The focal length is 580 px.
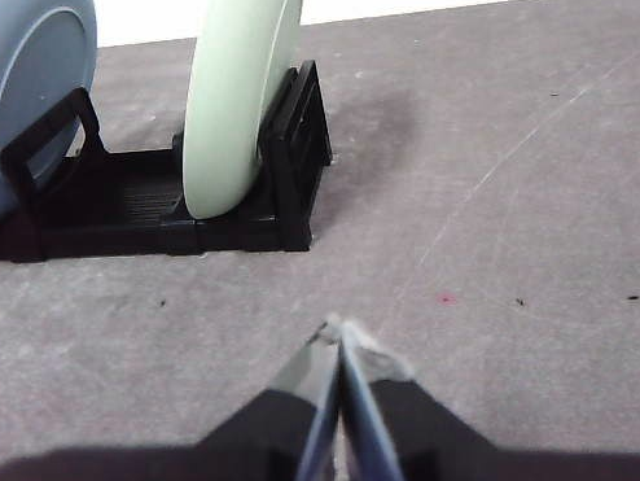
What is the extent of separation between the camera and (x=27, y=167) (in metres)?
0.381

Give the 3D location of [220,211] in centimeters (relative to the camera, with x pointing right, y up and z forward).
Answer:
(-5.8, 1.7, 34.3)

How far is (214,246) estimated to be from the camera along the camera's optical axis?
37.3 cm

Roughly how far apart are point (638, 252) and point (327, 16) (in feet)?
1.824

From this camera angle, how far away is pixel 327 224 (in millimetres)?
378

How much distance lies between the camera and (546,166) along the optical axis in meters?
0.390

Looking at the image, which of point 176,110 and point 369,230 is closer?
point 369,230

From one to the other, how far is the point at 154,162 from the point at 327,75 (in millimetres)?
217

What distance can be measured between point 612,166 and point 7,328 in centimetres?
38.5

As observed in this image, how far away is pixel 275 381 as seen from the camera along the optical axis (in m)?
0.099

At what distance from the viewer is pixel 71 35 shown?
1.302 feet

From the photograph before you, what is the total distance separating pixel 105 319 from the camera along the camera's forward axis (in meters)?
0.338

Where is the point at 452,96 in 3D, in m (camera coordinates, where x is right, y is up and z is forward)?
(0.116, 0.126, 0.504)

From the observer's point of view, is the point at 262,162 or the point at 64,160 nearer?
the point at 262,162

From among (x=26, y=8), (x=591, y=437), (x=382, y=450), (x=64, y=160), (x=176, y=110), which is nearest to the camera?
(x=382, y=450)

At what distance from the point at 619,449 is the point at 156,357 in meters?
0.217

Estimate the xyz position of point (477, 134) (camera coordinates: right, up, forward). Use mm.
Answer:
(121, 82, 442)

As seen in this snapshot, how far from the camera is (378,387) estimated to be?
9.7 cm

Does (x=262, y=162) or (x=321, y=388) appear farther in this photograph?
(x=262, y=162)

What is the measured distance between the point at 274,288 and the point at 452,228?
0.113m

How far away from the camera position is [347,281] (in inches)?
12.95

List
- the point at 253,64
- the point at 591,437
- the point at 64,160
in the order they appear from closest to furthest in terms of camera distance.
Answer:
1. the point at 591,437
2. the point at 253,64
3. the point at 64,160

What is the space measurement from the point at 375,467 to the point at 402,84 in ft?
1.622
